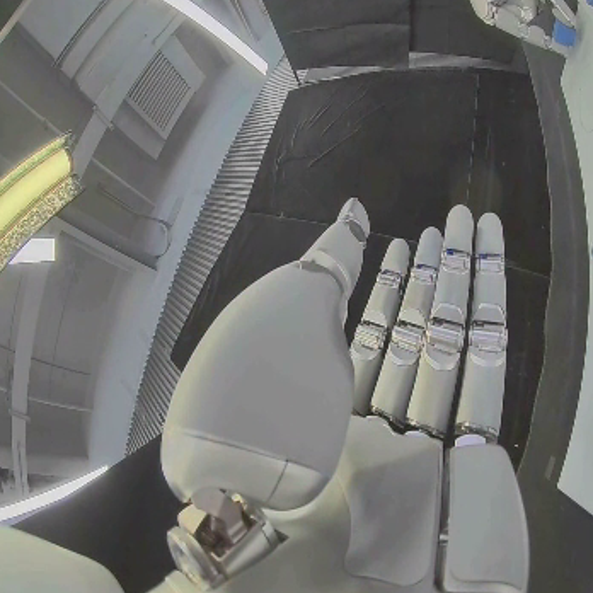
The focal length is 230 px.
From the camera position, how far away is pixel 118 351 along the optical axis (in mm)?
1680

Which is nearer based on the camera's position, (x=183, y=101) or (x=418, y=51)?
(x=418, y=51)

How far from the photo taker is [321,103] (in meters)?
1.121

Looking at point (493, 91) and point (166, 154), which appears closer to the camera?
point (493, 91)

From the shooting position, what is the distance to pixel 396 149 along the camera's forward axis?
0.811 meters

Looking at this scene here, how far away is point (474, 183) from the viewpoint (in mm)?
609

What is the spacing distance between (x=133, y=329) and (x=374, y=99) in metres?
2.195

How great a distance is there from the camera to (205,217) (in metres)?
1.597

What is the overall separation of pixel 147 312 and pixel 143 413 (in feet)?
2.222

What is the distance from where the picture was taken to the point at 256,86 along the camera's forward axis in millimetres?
1828

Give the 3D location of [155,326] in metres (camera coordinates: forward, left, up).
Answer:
(1.678, 1.134, -0.199)

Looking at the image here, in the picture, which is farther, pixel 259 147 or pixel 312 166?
pixel 259 147

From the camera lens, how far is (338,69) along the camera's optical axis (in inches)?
44.57

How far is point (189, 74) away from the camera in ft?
5.643

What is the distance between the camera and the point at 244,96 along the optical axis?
1.860m

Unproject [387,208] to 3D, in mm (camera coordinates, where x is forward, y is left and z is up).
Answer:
(788, -338, 263)

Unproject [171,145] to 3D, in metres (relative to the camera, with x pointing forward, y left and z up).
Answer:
(1.861, 1.229, 1.129)

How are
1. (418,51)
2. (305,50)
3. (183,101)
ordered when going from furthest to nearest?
1. (183,101)
2. (305,50)
3. (418,51)

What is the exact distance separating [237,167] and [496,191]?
5.056ft

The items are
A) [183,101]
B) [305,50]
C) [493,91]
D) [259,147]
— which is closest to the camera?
[493,91]

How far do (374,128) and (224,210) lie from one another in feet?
3.364

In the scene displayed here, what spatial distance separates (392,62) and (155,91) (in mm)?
1999

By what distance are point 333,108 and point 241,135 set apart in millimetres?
906
